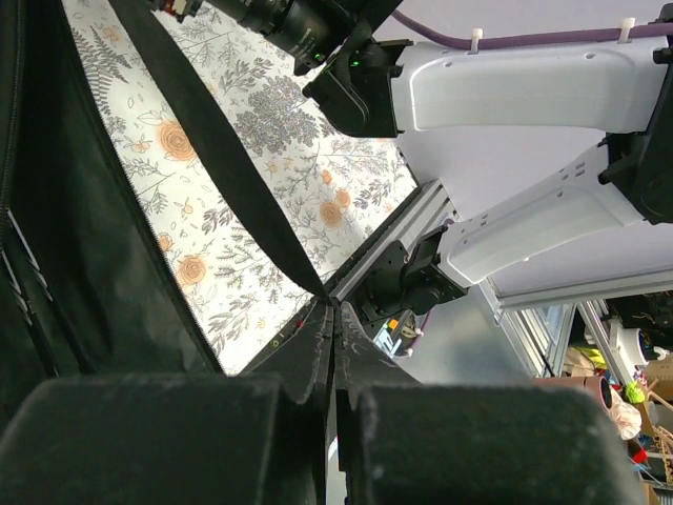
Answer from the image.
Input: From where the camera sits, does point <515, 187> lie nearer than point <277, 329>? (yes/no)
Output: no
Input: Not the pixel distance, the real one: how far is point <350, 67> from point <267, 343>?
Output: approx. 0.296m
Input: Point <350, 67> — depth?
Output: approx. 0.332m
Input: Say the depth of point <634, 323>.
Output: approx. 1.253m
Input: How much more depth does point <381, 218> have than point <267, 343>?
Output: approx. 0.190m
